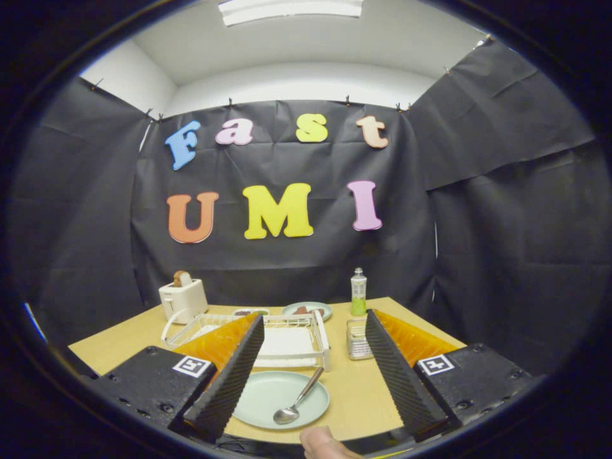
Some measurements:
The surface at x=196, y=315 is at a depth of 0.65m.
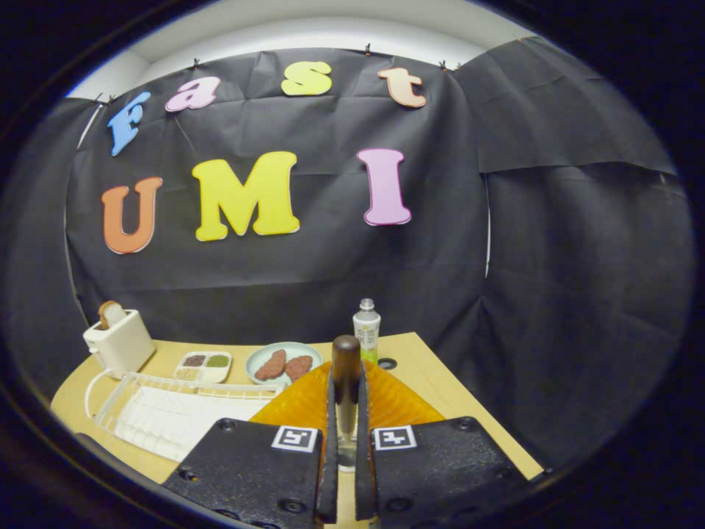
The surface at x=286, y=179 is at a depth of 0.68m.
